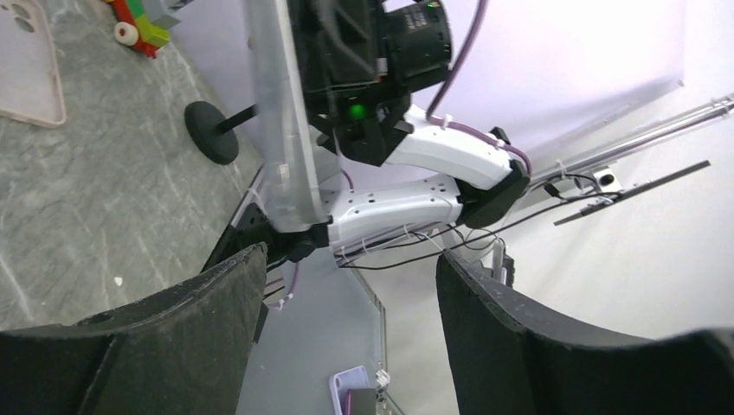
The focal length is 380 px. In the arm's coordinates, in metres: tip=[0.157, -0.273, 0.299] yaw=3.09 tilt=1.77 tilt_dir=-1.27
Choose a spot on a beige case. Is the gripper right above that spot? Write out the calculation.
Beige case: at (31, 98)
Where the gripper would land: left of the image
Offset right in the image ≈ -0.165 m (measured parallel to the ground, though from here the point appears right of the landing spot)
Offset up in the image ≈ 0.234 m
Image right, in the arm's axes = (cos(yaw), sin(yaw)) = (cos(3.09), sin(3.09)) = (-0.999, 0.052)
Image up, in the arm's axes = (-sin(yaw), cos(yaw)) = (-0.052, -0.999)
Move = offset right · image right + offset up · image up = -0.165 · (-0.999, 0.052) + 0.234 · (-0.052, -0.999) = (0.153, -0.242) m
Target = tip + move = (0.157, -0.273) + (0.153, -0.242) = (0.310, -0.515) m
Distance to move = √(0.153² + (-0.242)²) = 0.286 m
Lined up (within 0.02 m)? 0.286 ≥ 0.02, so no
